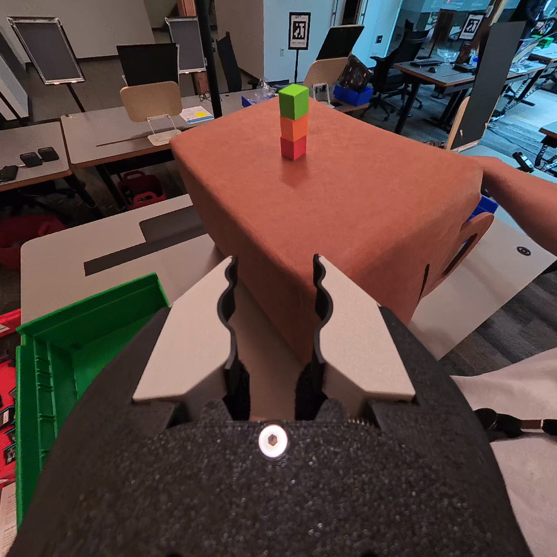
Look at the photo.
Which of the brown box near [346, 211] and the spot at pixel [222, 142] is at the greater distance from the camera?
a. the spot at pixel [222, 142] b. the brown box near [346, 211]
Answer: a
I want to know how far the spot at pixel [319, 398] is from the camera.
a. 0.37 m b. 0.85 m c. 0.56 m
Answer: a
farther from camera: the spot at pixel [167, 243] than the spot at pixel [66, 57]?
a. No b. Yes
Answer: a
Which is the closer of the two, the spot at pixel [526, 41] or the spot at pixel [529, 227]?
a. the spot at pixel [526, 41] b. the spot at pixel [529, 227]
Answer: b
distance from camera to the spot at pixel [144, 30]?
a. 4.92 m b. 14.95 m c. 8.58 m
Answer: a
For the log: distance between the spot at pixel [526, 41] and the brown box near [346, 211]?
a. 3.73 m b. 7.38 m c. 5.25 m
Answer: c
